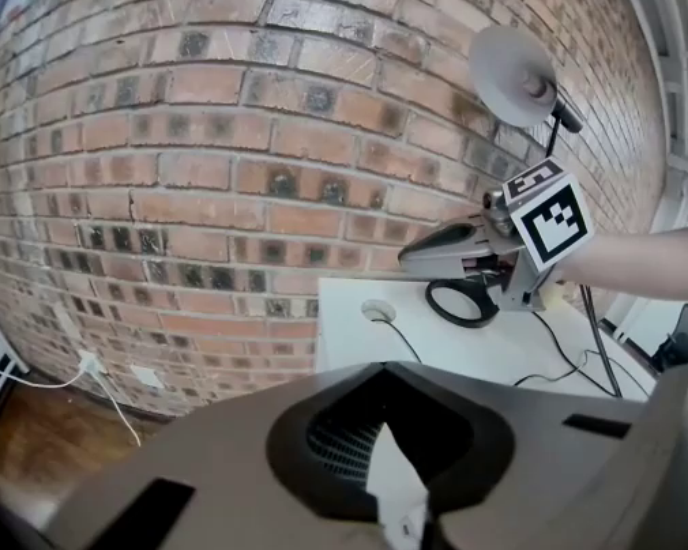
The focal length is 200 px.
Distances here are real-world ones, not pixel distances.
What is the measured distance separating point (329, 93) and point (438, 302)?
40.1 cm

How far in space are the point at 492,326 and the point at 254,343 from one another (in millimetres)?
507

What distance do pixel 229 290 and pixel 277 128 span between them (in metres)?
0.29

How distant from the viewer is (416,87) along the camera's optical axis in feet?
0.74

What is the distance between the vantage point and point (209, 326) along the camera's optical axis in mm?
412

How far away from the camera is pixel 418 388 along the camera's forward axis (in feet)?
0.25

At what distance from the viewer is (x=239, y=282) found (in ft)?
1.21

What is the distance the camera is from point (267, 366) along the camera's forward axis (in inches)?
19.84

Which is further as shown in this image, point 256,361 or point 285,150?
point 256,361

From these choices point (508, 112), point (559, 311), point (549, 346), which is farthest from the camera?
point (559, 311)

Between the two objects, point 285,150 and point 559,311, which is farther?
point 559,311

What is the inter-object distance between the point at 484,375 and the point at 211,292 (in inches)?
18.85

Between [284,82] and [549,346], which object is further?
[549,346]

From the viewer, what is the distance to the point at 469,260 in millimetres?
180

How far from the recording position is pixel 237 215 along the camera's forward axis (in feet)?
1.00

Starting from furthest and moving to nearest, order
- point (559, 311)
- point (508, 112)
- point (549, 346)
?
point (559, 311) → point (549, 346) → point (508, 112)

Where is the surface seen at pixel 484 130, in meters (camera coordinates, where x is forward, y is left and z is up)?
(0.267, -0.247, 0.267)

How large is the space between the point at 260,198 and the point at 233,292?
186 millimetres

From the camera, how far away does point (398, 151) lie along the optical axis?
0.28 meters

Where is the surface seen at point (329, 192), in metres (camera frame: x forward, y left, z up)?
(0.308, 0.026, 0.128)

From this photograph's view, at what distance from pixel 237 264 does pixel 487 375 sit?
1.425 feet

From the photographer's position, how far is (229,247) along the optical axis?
1.085 feet

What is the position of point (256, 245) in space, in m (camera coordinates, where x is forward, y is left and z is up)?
(0.337, 0.146, 0.047)
